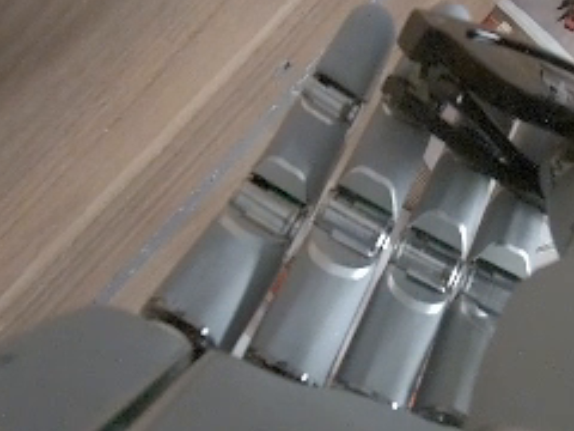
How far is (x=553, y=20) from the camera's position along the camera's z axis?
63.9 centimetres

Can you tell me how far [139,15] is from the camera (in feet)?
0.788

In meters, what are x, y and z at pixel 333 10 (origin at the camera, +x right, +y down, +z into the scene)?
(0.033, -0.120, 0.353)

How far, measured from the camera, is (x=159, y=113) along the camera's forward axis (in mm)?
292

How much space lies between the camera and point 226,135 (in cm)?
36.0

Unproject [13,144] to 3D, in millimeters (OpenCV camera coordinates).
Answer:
(-102, -24, 239)

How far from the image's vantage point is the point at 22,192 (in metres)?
0.261

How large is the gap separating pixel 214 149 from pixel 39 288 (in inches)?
4.79

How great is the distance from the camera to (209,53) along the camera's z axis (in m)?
0.292

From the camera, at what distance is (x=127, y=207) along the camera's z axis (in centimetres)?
33.2

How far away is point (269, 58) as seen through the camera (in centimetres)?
33.7

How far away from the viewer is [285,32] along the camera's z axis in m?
0.329

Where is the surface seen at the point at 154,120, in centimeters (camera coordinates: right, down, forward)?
(-6.3, -4.3, 29.4)
